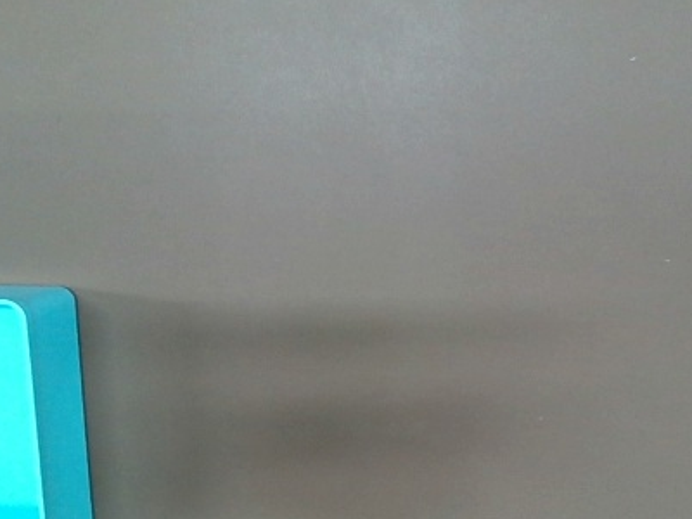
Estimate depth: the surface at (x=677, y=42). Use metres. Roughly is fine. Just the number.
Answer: 0.52
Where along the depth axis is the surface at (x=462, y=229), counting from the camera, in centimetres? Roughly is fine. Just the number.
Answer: 55
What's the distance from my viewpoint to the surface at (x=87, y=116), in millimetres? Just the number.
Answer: 547
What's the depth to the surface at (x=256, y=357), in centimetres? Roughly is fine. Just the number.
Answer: 57
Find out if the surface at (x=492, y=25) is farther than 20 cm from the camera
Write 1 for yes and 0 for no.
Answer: 1
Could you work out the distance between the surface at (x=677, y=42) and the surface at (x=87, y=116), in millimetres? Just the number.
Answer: 467
